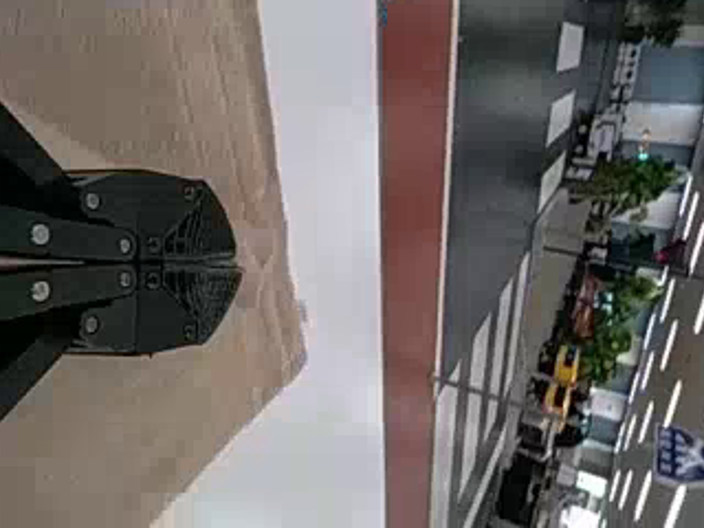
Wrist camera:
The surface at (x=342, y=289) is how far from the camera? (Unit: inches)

Roughly 20.6 in.

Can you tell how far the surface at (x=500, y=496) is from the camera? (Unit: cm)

851.1 cm from the camera.

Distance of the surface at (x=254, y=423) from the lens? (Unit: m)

It's about 0.435 m away.

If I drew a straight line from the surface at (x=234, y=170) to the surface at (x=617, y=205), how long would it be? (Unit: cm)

Approximately 911.5 cm.

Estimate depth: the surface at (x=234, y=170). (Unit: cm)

Depth: 34.6 cm.

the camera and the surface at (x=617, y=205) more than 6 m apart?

yes

